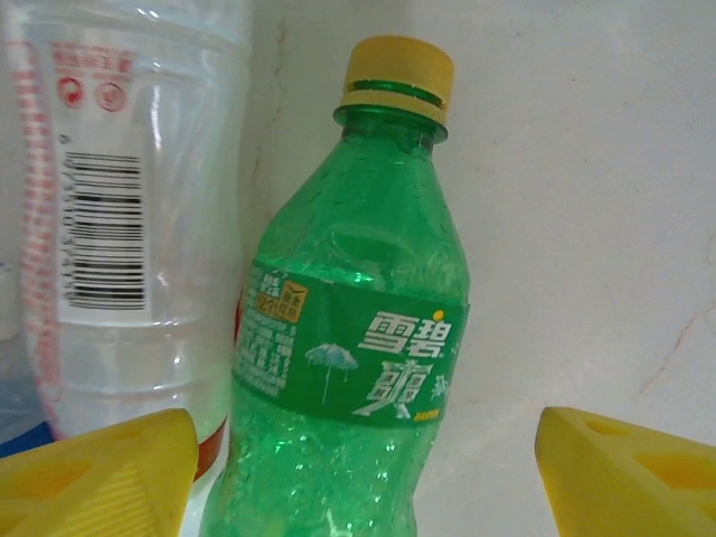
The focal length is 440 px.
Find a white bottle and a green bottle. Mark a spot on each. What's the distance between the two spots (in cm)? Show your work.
White bottle: at (132, 88), depth ≈ 9.4 cm
Green bottle: at (354, 318), depth ≈ 9.8 cm
Gap in the image plane ≈ 6.9 cm
Depth gap = 9.8 - 9.4 = 0.4 cm
Straight-line distance = √(gap in the image plane² + depth gap²) = √(6.9² + 0.4²) = 6.9 cm
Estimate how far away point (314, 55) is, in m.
0.148
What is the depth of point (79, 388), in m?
0.108
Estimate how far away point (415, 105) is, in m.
0.111
